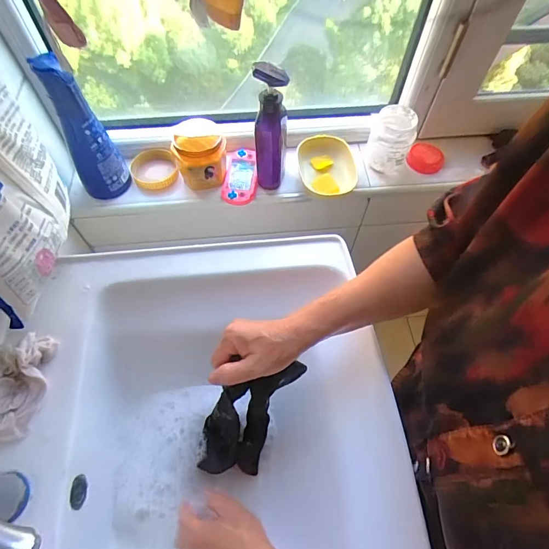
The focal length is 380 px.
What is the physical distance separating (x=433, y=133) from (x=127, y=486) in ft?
2.754

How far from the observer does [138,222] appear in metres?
0.764

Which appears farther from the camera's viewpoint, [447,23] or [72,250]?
[72,250]

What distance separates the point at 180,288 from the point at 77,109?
0.334m

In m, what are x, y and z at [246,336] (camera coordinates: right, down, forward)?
(-0.030, 0.067, 0.410)

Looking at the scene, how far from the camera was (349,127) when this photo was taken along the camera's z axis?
0.797m

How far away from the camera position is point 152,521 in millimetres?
475

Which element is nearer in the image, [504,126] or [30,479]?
[30,479]

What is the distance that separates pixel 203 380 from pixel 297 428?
0.495 feet

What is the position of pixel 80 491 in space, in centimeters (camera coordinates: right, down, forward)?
(-21.7, 24.3, 42.8)

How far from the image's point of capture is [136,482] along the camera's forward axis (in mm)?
500

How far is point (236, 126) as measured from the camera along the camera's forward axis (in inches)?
30.22

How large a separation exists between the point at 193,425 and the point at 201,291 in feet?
0.609

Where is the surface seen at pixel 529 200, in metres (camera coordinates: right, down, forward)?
(0.169, -0.049, 0.254)

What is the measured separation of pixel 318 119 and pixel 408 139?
194mm

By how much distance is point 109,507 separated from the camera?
0.482 meters

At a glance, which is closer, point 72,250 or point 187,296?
point 187,296

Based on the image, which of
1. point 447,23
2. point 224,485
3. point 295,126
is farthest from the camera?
point 295,126

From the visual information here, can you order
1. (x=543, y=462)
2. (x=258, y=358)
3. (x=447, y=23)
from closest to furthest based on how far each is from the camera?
(x=543, y=462)
(x=258, y=358)
(x=447, y=23)

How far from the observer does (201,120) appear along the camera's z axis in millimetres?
725

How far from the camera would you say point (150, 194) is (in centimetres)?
74.1

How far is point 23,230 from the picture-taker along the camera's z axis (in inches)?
17.56

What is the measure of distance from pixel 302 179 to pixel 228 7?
0.360m
